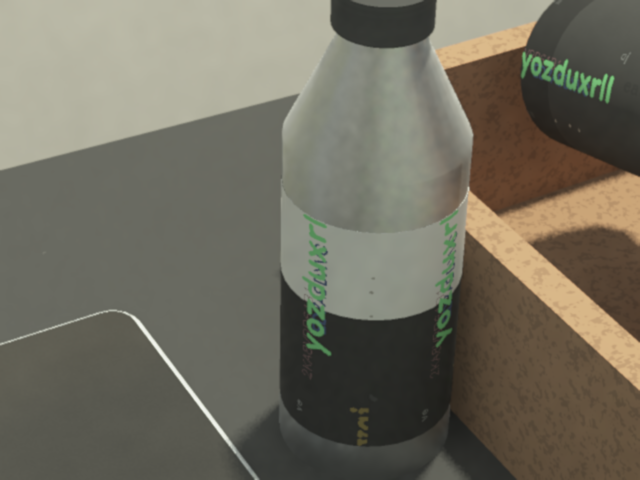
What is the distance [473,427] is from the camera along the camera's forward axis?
23.34 inches

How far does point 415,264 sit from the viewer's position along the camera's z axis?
0.526 m

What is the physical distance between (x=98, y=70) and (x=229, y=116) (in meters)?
0.421

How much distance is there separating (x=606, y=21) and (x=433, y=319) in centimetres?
12.4

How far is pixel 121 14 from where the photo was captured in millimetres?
1138

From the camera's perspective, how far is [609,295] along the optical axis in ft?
2.137

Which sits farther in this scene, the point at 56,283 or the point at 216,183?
the point at 216,183

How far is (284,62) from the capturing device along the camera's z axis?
1222 mm

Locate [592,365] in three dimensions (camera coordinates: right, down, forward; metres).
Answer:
(0.079, 0.036, 0.517)

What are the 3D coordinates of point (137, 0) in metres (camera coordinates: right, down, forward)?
(-0.117, -0.153, 1.138)

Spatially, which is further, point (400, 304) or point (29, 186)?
point (29, 186)

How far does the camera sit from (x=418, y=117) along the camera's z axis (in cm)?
50.6

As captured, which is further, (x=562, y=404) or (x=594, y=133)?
(x=594, y=133)

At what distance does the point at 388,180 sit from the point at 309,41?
0.727 m

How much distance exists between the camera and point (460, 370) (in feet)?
1.934

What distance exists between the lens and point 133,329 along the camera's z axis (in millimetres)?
622

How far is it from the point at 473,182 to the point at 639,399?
192 millimetres
